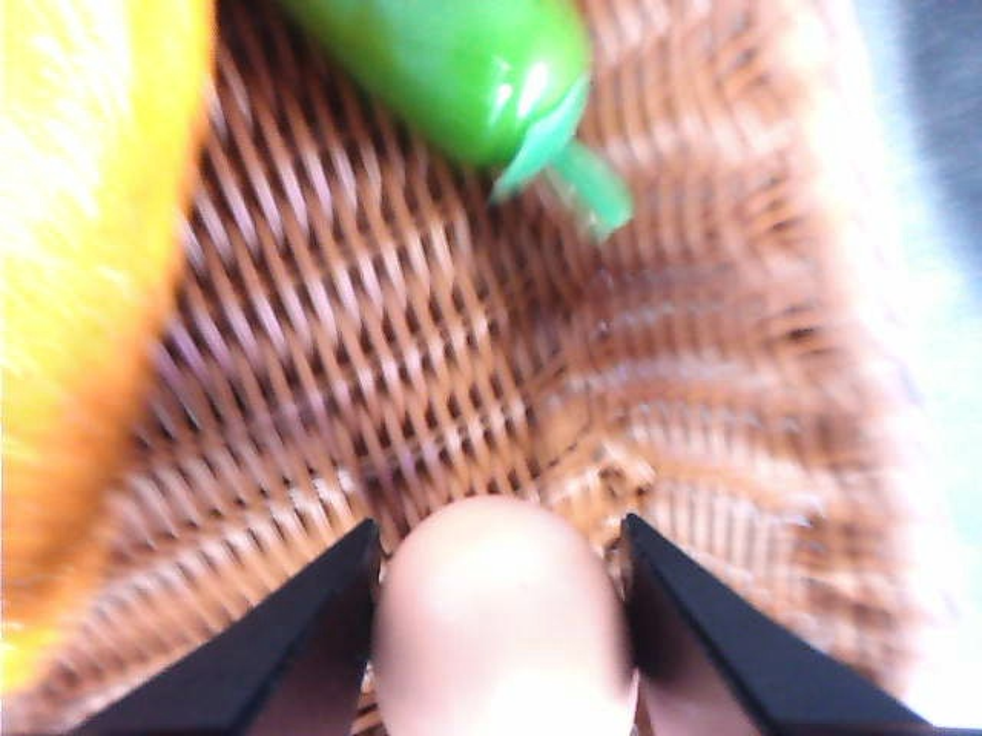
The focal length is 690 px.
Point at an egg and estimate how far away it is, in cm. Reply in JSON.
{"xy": [499, 640], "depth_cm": 9.1}
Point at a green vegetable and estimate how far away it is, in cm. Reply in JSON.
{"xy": [485, 75], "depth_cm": 11.2}
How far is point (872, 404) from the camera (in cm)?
11.8
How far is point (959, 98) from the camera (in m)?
0.180
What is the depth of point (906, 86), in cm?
17.6
